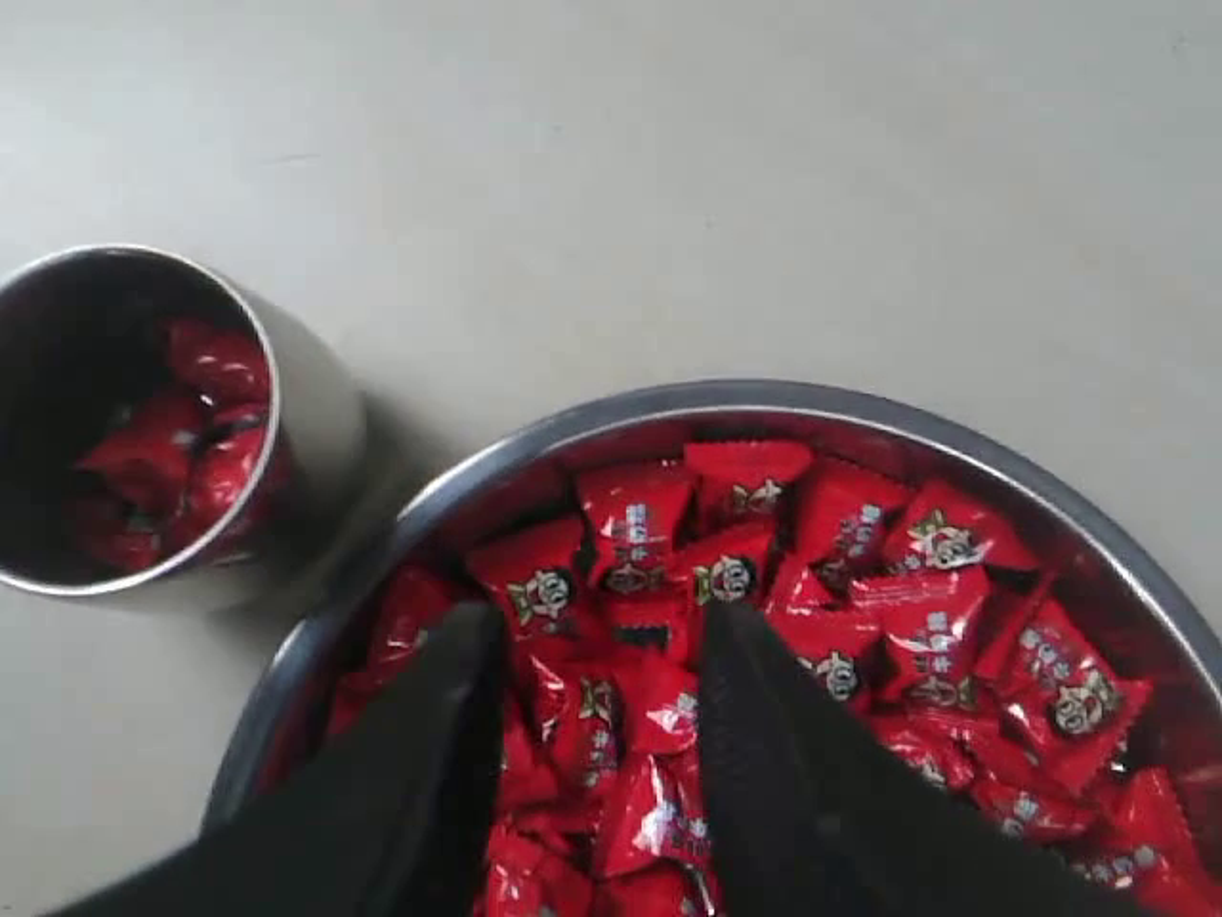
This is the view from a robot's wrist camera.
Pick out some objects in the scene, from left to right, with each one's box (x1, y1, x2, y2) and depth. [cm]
1. stainless steel cup: [0, 245, 367, 609], 19.6 cm
2. red wrapped candy: [69, 495, 162, 573], 20.7 cm
3. red wrapped candy: [76, 390, 206, 516], 19.7 cm
4. red wrapped candy: [166, 319, 271, 405], 20.0 cm
5. red wrapped candy: [466, 516, 603, 642], 22.3 cm
6. red wrapped candy: [529, 655, 622, 795], 21.5 cm
7. red wrapped candy: [577, 462, 693, 594], 22.4 cm
8. red wrapped candy: [594, 753, 710, 879], 21.1 cm
9. red wrapped candy: [600, 590, 689, 663], 22.9 cm
10. red wrapped candy: [624, 653, 697, 755], 21.8 cm
11. red wrapped candy: [684, 441, 813, 531], 21.5 cm
12. red wrapped candy: [762, 556, 838, 617], 22.3 cm
13. red wrapped candy: [769, 611, 882, 713], 21.5 cm
14. red wrapped candy: [794, 458, 911, 590], 22.4 cm
15. red wrapped candy: [852, 567, 989, 711], 21.5 cm
16. red wrapped candy: [882, 481, 1037, 573], 21.8 cm
17. red wrapped candy: [999, 600, 1149, 793], 20.7 cm

